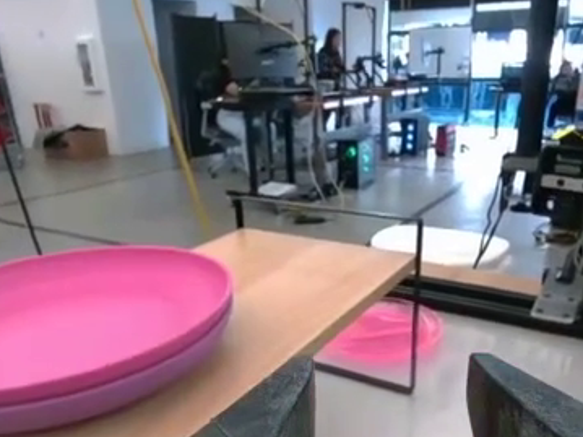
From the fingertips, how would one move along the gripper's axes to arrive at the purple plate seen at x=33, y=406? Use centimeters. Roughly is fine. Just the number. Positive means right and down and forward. (-14, 6, 9)
